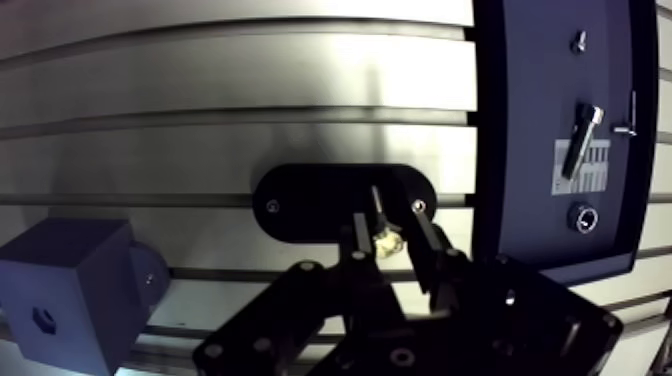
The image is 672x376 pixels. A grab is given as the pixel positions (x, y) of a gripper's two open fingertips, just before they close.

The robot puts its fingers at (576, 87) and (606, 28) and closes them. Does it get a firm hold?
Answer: No

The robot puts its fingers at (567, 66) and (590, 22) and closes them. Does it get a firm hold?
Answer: Yes

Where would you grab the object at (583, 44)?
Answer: [[560, 74], [594, 14]]

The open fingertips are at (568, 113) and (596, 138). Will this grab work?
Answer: Yes

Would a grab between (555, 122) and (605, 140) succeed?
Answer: Yes

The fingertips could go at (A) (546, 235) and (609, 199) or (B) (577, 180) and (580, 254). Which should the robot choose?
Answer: A

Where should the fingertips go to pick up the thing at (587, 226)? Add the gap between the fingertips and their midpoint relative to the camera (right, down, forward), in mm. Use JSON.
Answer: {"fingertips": [[560, 222], [597, 210]], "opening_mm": 35, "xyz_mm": [174, 17, 216]}

